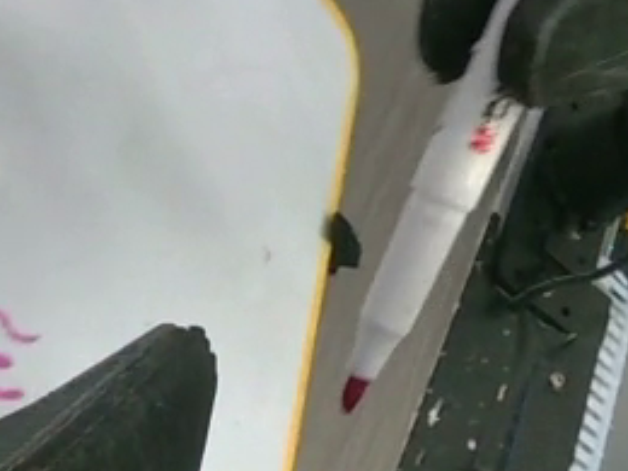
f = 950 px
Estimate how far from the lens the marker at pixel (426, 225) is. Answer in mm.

139 mm

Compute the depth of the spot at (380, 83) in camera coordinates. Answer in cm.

52.9 cm

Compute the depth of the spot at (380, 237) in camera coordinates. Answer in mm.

499 mm

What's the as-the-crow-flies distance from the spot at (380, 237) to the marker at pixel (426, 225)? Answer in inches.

14.2 in

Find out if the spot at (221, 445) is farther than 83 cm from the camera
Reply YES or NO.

NO

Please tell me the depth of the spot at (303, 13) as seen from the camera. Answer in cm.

44.4 cm

